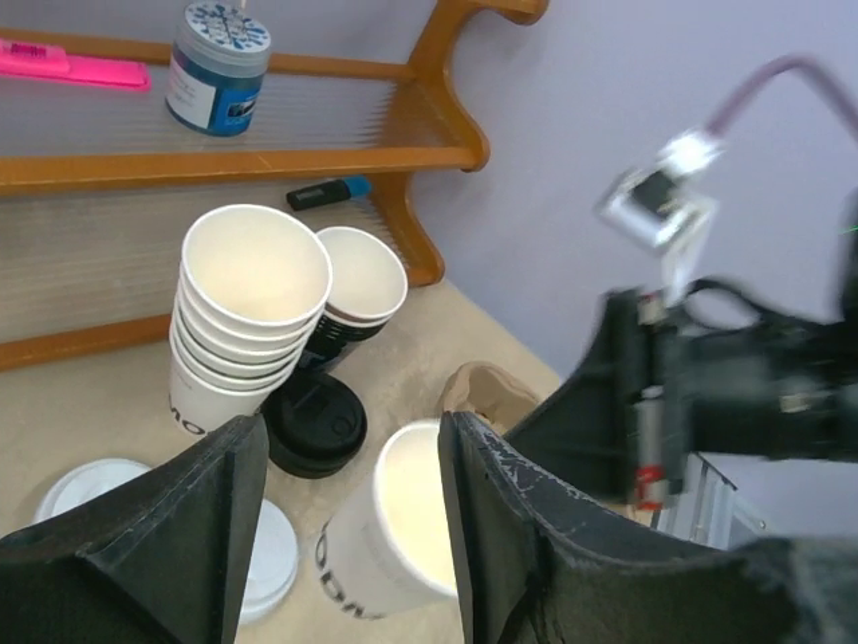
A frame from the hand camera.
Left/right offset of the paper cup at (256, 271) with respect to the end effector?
About 7.1 cm left.
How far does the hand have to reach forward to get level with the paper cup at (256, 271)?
18.4 cm.
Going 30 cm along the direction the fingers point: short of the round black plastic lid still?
no
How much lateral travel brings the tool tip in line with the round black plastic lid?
Roughly 5.3 cm left.
